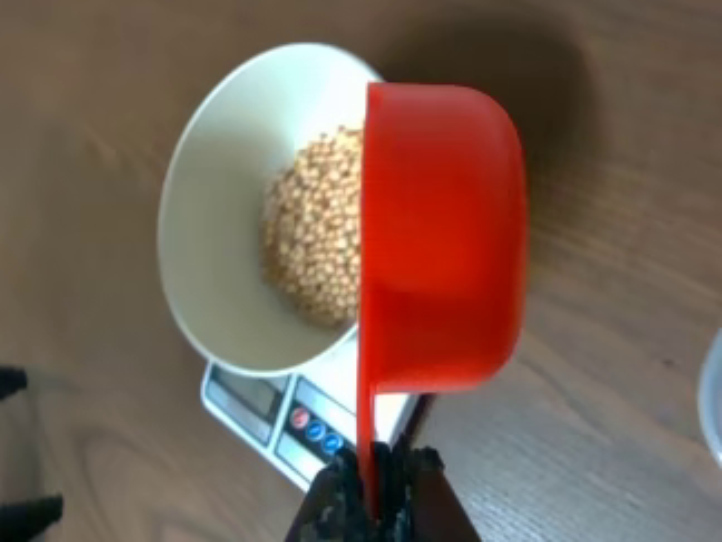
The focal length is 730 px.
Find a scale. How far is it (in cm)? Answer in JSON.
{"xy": [288, 413], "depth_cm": 44.4}
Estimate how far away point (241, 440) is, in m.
0.489
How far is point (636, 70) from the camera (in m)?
0.366
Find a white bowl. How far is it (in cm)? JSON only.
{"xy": [288, 97], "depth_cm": 40.6}
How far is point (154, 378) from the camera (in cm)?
54.9
